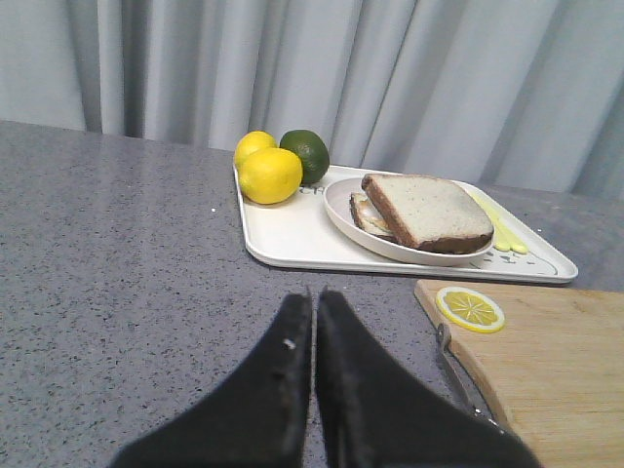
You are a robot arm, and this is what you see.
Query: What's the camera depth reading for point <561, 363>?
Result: 37.5 centimetres
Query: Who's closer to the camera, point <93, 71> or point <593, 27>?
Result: point <93, 71>
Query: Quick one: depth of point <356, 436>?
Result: 6.5 centimetres
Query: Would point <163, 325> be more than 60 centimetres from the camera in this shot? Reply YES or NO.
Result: NO
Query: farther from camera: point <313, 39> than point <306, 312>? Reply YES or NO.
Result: YES
